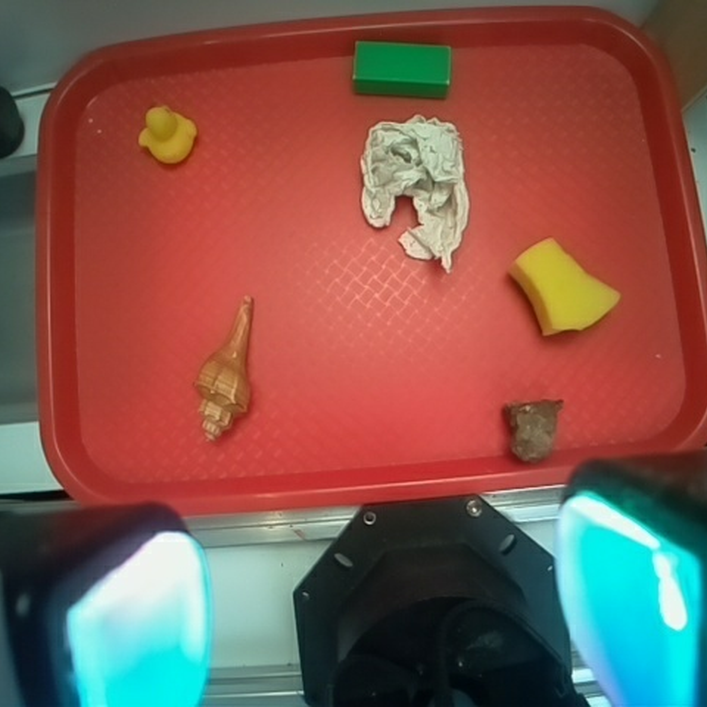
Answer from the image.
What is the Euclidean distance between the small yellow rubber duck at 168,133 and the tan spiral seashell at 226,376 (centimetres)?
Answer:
16.2 cm
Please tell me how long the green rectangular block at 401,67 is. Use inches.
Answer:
2.5 in
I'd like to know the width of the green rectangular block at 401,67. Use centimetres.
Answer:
3.5 cm
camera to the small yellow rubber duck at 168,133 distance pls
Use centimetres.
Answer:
30.3 cm
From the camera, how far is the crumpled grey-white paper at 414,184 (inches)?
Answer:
12.2 in
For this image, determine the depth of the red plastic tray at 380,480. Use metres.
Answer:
0.287 m
